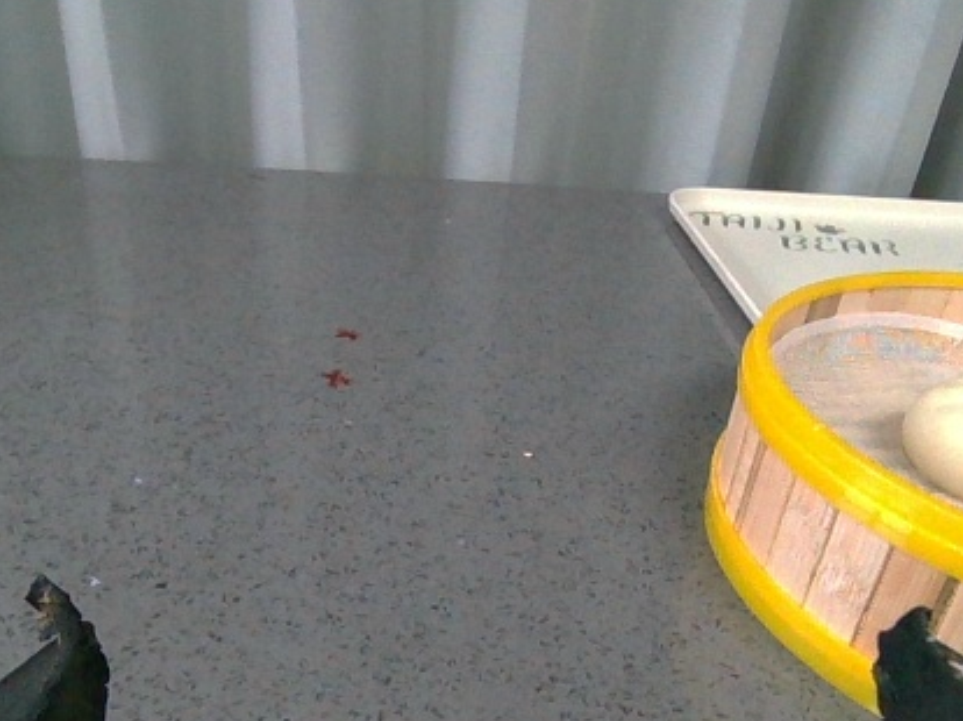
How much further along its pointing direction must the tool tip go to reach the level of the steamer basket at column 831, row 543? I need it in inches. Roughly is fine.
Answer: 5 in
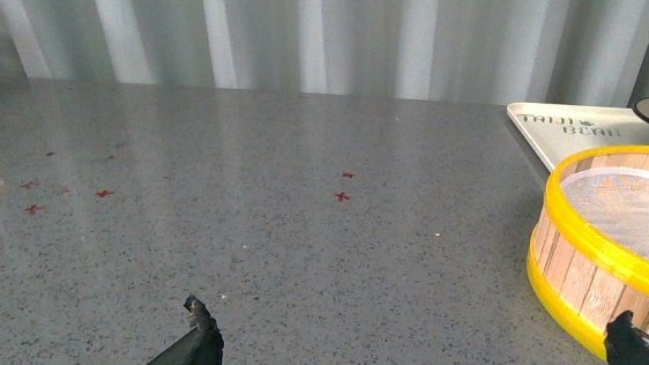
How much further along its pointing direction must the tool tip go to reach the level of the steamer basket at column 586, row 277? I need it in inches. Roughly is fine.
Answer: 5 in
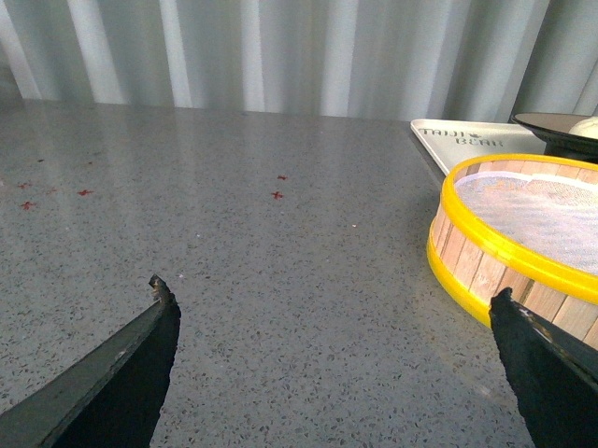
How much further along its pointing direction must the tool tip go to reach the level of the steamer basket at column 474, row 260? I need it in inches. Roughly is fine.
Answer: 5 in
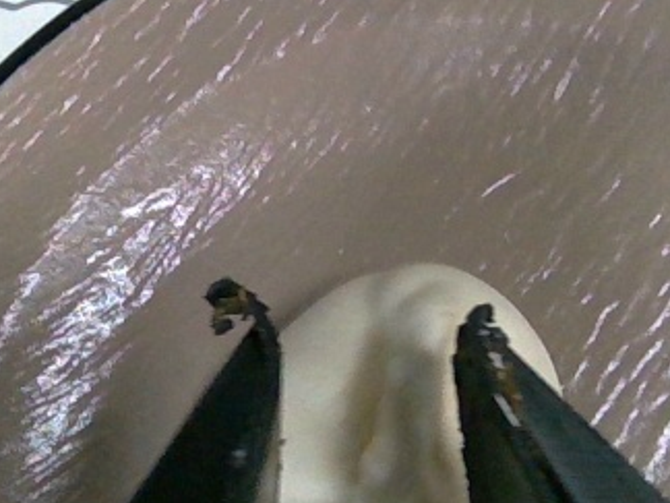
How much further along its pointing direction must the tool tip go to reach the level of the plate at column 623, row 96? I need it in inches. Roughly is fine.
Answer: 2 in
